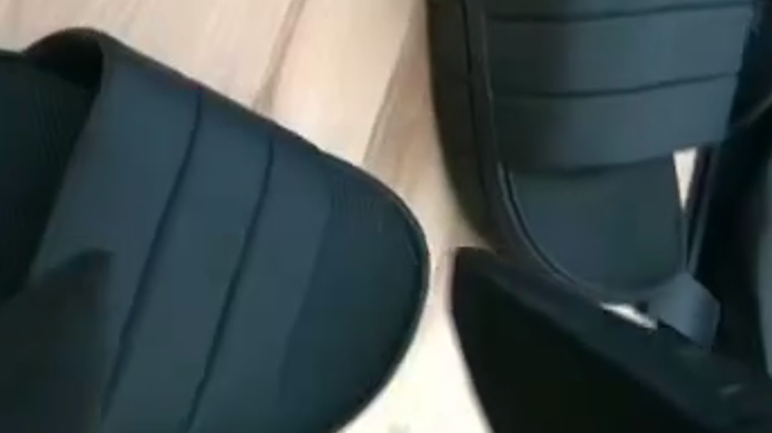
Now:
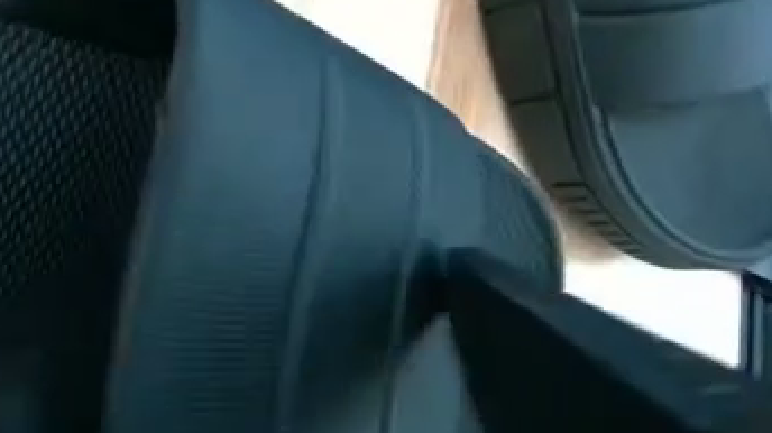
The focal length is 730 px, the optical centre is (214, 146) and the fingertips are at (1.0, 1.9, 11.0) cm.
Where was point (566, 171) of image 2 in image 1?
[482, 210]
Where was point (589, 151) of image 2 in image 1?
[494, 196]
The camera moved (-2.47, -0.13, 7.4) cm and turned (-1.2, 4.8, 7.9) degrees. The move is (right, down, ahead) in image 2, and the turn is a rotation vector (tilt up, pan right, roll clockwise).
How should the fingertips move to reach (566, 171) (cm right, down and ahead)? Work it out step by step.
Same point in image 1: (482, 210)
Lens distortion: small
Corrected for the turn = (482, 210) rotated by (1.2, -4.8, -7.9) degrees = (419, 161)
Shift in x = 419 - 566 = -147 px
Pixels from centre = 419 - 214 = 205 px
Depth = (focal length · move right - pixels from centre · move ahead) / shift = (730 · (-2.47) - 205 · 7.4) / (-147) = (-1803.1 - 1517) / (-147) = -3320.1 / (-147) = 22.6 cm
Right of the camera = (x - centre x) · depth / focal length = (566 - 214) · 22.6 / 730 = 10.9 cm
Down from the camera = (y - centre y) · depth / focal length = (171 - 146) · 22.6 / 730 = 0.8 cm
From the fingertips = (right, down, depth) - fingertips = (10.9, 0.8, 22.6) - (1.0, 1.9, 11.0) = (9.9, -1.1, 11.6) cm
Would closing now pinch that exact spot? no
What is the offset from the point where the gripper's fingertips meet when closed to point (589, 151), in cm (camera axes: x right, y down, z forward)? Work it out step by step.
Same point in image 1: (494, 196)
Lens distortion: small
Corrected for the turn = (494, 196) rotated by (1.2, -4.8, -7.9) degrees = (429, 146)
Shift in x = 429 - 589 = -160 px
Pixels from centre = 429 - 214 = 215 px
Depth = (focal length · move right - pixels from centre · move ahead) / shift = (730 · (-2.47) - 215 · 7.4) / (-160) = (-1803.1 - 1591) / (-160) = -3394.1 / (-160) = 21.2 cm
Right of the camera = (x - centre x) · depth / focal length = (589 - 214) · 21.2 / 730 = 10.9 cm
Down from the camera = (y - centre y) · depth / focal length = (151 - 146) · 21.2 / 730 = 0.1 cm
From the fingertips = (right, down, depth) - fingertips = (10.9, 0.1, 21.2) - (1.0, 1.9, 11.0) = (9.9, -1.8, 10.2) cm
Would closing now pinch that exact spot? no
